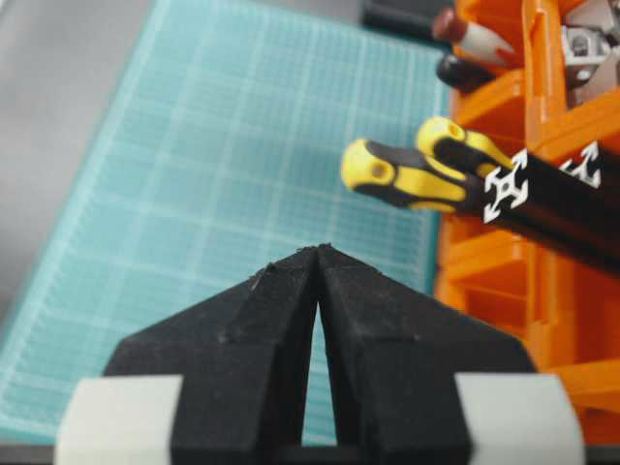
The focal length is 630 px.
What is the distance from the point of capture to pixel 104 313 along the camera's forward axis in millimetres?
438

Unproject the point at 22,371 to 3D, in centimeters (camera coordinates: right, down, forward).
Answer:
(-18.6, 8.5, 41.3)

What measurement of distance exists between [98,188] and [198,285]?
0.357ft

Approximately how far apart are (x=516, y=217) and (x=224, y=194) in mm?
322

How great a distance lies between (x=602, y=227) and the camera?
201 mm

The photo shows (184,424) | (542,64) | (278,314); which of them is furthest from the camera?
(542,64)

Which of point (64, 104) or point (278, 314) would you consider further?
point (64, 104)

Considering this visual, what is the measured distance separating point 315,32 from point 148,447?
575 millimetres

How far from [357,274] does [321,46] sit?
50.2 cm

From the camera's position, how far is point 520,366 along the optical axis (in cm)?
8.2

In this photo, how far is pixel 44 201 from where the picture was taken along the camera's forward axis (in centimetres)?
46.2

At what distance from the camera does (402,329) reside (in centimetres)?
9.3

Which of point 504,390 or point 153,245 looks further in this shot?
point 153,245

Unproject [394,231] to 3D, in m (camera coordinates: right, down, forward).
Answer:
(0.070, -0.009, 0.502)

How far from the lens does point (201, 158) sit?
506 mm

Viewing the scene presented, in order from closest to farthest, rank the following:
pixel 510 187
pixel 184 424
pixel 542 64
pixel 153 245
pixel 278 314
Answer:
1. pixel 184 424
2. pixel 278 314
3. pixel 510 187
4. pixel 542 64
5. pixel 153 245

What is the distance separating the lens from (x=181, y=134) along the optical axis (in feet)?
1.686

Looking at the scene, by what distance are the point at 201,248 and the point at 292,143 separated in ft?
0.402

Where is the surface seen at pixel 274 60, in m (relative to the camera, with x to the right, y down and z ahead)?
(-0.029, -0.163, 0.568)

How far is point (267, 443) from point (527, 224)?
15.2 cm

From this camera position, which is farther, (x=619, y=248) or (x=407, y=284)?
(x=407, y=284)

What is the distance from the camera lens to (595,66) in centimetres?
27.0

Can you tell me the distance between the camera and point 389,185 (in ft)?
0.997
